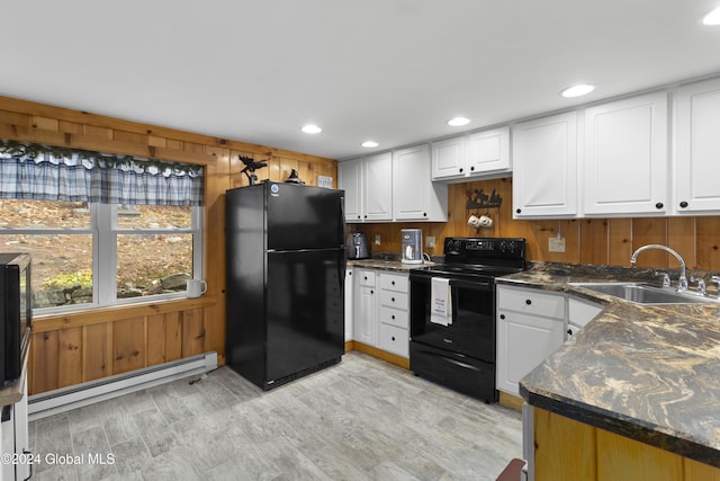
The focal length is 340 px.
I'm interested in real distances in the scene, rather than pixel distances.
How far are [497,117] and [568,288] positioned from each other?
1372mm

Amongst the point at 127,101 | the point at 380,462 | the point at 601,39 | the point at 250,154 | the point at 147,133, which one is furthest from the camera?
the point at 250,154

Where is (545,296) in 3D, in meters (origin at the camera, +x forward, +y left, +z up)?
(2.24, -1.23, -0.37)

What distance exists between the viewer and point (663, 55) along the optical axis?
5.58 ft

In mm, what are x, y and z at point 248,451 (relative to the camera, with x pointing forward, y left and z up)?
(1995, 659, -1239)

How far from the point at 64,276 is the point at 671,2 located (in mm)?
3829

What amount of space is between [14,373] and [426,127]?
286cm

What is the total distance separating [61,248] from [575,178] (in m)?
3.77

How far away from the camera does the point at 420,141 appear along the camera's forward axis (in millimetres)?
3318

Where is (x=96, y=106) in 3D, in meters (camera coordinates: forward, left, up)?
(2.39, 1.87, 0.95)

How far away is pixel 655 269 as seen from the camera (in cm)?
229

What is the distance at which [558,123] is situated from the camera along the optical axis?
8.02 feet

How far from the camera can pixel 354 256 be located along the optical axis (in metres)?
3.97

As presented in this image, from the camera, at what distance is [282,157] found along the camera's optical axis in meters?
3.71

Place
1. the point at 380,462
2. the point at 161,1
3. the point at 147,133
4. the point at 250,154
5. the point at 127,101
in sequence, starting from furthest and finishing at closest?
the point at 250,154 > the point at 147,133 > the point at 127,101 > the point at 380,462 > the point at 161,1

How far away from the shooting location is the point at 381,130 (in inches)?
117

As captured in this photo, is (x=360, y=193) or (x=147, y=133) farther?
(x=360, y=193)

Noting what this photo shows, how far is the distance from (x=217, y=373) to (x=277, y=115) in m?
2.31

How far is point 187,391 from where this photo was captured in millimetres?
2721

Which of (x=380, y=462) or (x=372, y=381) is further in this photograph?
(x=372, y=381)

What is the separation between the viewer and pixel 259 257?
2764mm

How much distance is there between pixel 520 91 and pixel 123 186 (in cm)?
302
